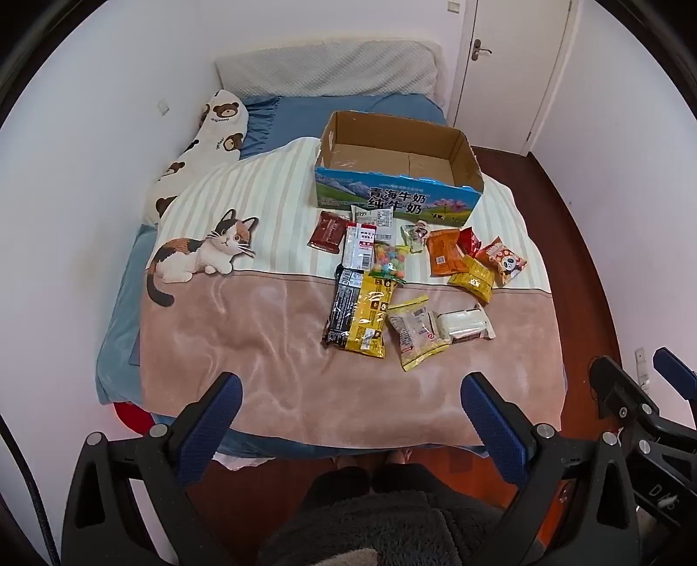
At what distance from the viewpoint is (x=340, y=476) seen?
698 mm

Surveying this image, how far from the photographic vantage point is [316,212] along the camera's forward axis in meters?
0.553

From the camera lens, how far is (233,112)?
123.4cm

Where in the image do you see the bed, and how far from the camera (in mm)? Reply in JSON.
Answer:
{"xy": [262, 348], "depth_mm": 472}

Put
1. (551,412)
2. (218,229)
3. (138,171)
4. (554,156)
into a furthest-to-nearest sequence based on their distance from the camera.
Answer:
(554,156) > (138,171) > (218,229) > (551,412)

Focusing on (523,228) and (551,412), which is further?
(523,228)

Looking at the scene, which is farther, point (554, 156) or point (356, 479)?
point (554, 156)

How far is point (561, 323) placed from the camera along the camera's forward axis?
1257 mm

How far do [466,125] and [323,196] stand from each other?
202.4 centimetres

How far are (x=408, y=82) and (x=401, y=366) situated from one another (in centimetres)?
189.6

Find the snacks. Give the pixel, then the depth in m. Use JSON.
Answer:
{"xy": [390, 261], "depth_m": 0.519}

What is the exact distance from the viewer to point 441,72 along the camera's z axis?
132.4 centimetres

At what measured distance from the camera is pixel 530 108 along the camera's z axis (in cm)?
144.5

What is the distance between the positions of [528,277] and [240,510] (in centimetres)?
143.1

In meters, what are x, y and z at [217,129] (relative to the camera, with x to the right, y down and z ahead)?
(-0.767, -0.954, 1.186)

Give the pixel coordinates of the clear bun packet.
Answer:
[413, 332]

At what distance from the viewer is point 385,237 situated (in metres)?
0.538

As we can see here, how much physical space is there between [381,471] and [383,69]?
2264 millimetres

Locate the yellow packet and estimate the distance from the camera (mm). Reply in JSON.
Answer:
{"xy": [370, 318], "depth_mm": 472}

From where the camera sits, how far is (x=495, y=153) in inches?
75.64

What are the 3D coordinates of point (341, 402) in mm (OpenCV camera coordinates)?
(-15, 184, 432)
